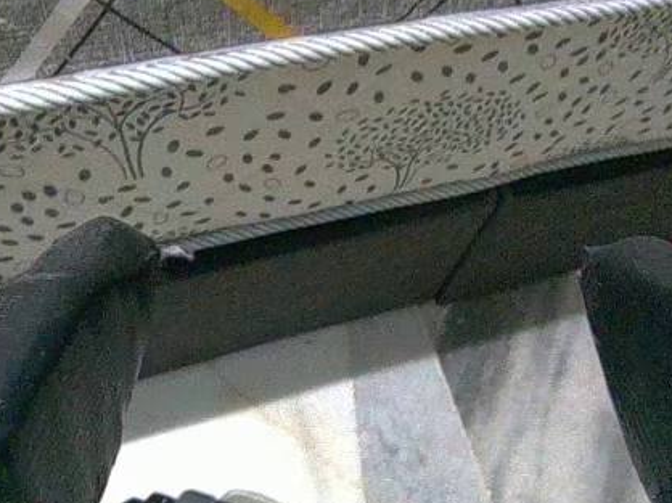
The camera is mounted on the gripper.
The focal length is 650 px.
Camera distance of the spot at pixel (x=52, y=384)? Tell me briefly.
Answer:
62 mm from the camera.
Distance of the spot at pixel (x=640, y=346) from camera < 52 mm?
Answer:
No
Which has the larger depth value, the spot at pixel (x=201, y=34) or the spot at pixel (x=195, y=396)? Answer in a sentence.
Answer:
My answer is the spot at pixel (x=195, y=396).
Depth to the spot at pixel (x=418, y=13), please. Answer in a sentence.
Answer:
That's 260 mm.
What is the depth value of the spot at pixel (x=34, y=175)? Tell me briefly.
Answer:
Depth: 266 mm.
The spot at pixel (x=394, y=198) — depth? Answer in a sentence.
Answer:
That's 398 mm.
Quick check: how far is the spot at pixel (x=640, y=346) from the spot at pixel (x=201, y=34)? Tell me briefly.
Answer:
Estimated: 195 mm.
